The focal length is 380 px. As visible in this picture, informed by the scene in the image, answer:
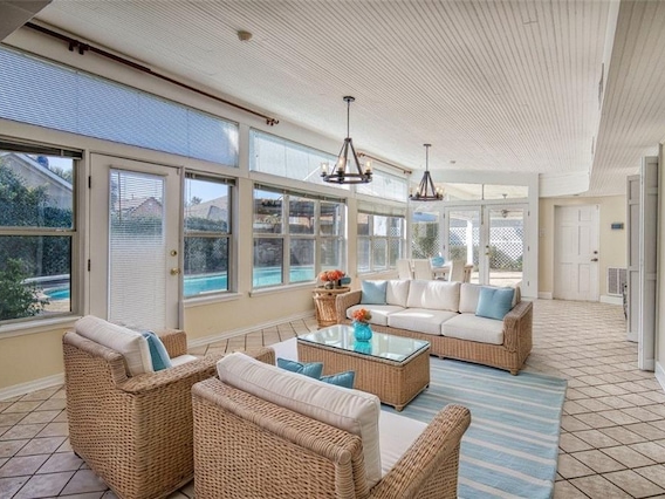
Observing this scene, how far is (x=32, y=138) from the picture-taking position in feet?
10.4

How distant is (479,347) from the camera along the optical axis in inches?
138

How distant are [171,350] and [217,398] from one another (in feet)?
4.80

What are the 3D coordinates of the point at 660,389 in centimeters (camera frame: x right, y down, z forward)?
(273, 116, 306)

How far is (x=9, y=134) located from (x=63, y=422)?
7.33 ft

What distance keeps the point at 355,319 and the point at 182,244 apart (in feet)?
7.57

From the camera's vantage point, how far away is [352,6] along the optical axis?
8.12ft

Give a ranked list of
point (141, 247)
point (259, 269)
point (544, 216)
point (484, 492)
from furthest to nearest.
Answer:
point (544, 216)
point (259, 269)
point (141, 247)
point (484, 492)

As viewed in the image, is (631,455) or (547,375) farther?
(547,375)

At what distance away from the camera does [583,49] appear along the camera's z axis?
2.64 meters

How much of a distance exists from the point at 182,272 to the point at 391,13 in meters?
3.35

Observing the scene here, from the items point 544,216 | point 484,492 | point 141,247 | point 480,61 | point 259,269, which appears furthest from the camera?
point 544,216

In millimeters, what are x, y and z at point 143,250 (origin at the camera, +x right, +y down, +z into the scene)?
(-1958, 6, 3994)

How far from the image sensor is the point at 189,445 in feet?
6.32

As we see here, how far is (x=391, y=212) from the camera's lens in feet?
27.6

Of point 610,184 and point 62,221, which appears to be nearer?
point 62,221

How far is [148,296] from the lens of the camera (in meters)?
4.04

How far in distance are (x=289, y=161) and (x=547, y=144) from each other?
380 centimetres

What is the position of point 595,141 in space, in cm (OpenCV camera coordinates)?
(269, -111, 380)

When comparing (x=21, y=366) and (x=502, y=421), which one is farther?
(x=21, y=366)

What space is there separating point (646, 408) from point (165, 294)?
4450 millimetres

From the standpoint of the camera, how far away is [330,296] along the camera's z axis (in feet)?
16.9

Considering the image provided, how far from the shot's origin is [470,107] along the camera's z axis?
4.12 meters
